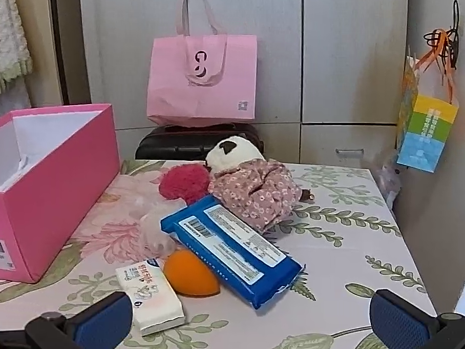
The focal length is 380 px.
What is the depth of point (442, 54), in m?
0.772
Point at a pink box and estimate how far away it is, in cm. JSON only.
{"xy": [0, 203], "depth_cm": 30.0}
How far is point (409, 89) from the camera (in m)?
0.884
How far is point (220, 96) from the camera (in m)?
1.039
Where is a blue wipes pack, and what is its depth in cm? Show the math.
Position in the image: (242, 258)
Edge pixels: (183, 209), (282, 290)
Size in the image = √((282 - 183)² + (290 - 209)²) = 128 px
True size ≈ 12.6 cm
Depth = focal length · true size / size in the image = 380 · 12.6 / 128 = 37.4 cm
